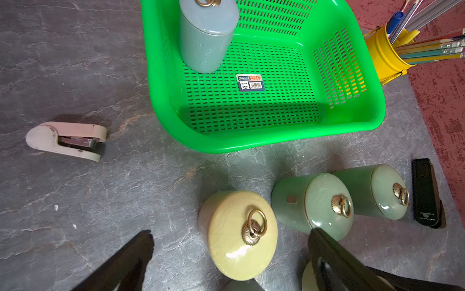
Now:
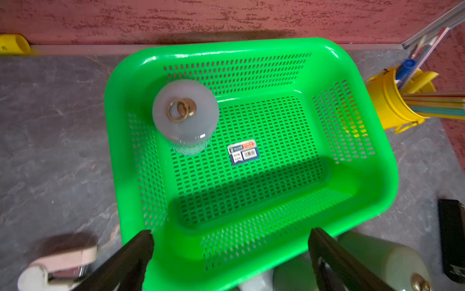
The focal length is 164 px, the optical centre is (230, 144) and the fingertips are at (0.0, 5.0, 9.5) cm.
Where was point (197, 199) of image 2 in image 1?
[205, 112]
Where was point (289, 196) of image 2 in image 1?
[289, 127]
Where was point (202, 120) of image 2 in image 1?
[224, 15]
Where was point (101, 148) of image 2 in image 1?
[116, 48]
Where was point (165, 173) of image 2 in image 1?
[178, 82]
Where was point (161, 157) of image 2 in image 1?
[175, 68]
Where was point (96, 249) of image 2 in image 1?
[106, 132]
